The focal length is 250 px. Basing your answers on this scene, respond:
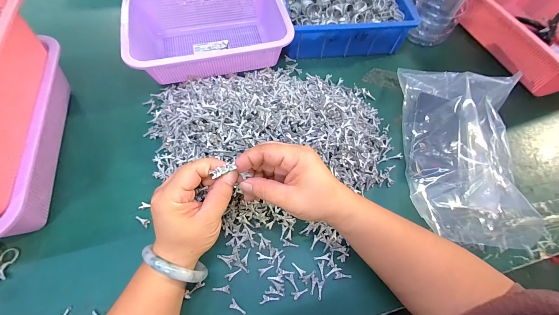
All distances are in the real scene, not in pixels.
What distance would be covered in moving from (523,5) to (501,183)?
445 millimetres

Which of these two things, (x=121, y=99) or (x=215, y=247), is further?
(x=121, y=99)

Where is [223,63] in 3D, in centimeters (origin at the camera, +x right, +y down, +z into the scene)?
(-9.8, -16.3, 43.0)

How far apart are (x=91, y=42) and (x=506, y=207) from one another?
76.4 centimetres

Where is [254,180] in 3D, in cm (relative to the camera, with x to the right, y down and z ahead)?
(-2.5, 2.3, 24.8)

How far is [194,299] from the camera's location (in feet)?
0.94

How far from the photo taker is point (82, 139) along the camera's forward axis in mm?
380

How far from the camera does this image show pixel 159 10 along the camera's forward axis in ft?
1.54

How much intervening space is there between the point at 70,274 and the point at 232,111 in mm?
280

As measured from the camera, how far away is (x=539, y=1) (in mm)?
510

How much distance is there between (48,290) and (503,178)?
24.13 inches

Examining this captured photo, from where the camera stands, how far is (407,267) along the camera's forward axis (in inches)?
9.81

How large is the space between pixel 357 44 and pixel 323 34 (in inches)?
2.87

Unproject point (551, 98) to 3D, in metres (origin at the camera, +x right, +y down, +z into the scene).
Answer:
(0.482, -0.105, 0.438)

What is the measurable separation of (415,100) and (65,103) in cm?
57.1

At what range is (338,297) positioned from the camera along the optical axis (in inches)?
11.73

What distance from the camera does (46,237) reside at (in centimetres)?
31.4

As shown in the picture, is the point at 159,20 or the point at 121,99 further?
the point at 159,20

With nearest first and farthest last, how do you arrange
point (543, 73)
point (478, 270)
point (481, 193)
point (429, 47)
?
point (478, 270), point (481, 193), point (543, 73), point (429, 47)

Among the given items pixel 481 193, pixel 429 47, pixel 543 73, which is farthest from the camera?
pixel 429 47

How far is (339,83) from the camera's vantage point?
44.5cm

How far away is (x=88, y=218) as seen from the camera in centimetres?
32.4

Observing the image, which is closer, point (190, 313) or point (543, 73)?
point (190, 313)
